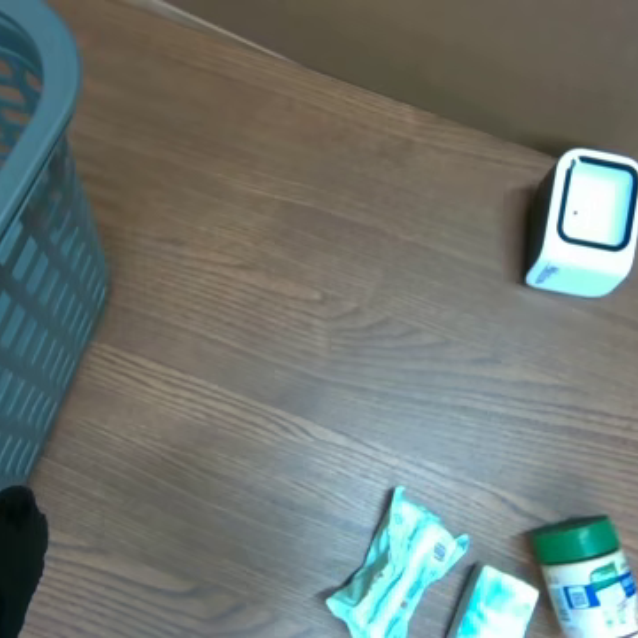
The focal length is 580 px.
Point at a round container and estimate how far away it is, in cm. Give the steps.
Pixel: (592, 592)
Edge pixels: (550, 593), (628, 568)
Apparent size = sqrt((628 - 550)^2 + (593 - 568)^2) = 82 px
True size ≈ 6.4 cm
Depth = focal length * true size / apparent size = 580 * 6.4 / 82 = 45.3 cm
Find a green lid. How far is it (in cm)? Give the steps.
Pixel: (576, 539)
Edge pixels: (535, 551), (615, 529)
Apparent size = sqrt((615 - 535)^2 + (551 - 529)^2) = 83 px
True size ≈ 6.7 cm
Depth = focal length * true size / apparent size = 580 * 6.7 / 83 = 46.8 cm
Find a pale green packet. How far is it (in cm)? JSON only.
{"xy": [415, 550], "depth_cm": 47.7}
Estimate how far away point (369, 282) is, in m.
0.580
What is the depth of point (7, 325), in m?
0.335
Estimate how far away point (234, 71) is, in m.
0.646
